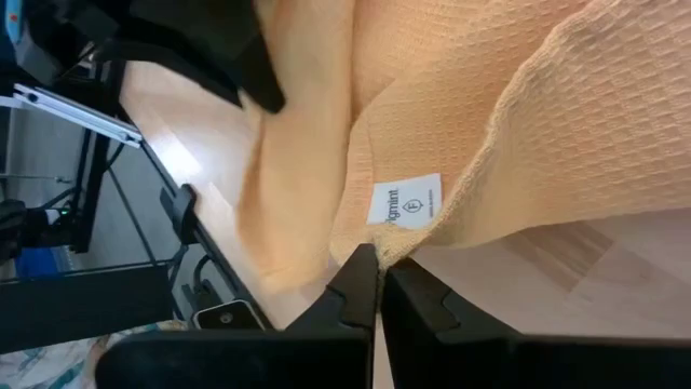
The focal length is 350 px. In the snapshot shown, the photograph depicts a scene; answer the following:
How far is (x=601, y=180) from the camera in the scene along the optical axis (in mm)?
108

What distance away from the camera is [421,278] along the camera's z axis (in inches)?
3.13

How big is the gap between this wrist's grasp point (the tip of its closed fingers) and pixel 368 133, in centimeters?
7.7

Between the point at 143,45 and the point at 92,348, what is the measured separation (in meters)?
2.25

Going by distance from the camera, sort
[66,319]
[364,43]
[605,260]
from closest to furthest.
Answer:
[605,260] → [364,43] → [66,319]

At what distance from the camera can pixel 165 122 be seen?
399 millimetres

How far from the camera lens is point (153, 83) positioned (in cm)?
42.2

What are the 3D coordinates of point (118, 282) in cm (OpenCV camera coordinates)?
(-140.6, 52.6, 212.6)

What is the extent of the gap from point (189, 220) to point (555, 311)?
0.33 meters

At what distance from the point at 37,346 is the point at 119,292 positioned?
44.0 cm

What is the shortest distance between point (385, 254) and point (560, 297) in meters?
0.10

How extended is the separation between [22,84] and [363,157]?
1.594 feet

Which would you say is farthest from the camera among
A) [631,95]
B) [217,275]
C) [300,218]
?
[217,275]

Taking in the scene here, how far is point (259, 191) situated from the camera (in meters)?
0.21

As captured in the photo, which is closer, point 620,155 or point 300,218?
point 620,155

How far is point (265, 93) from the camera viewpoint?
0.17 meters

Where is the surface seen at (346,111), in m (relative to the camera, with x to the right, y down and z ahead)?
(-0.001, -0.044, 0.179)

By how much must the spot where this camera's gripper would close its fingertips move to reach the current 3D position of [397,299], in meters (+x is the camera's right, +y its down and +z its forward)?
(0.001, 0.005, -0.030)

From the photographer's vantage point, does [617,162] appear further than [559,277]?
No

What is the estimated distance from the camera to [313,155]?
19.0 centimetres

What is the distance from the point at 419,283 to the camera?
0.08 meters

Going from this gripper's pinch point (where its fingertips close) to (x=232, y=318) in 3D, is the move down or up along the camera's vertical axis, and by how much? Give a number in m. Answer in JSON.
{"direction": "down", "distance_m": 0.072}

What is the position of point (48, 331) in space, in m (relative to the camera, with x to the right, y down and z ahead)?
(-1.530, 0.686, 1.767)

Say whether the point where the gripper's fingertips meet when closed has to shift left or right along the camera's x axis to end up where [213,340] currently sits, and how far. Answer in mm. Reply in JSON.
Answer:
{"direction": "left", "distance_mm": 24}

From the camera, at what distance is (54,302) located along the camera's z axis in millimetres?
1874

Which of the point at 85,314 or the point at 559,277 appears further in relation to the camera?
the point at 85,314

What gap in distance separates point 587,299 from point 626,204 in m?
0.05
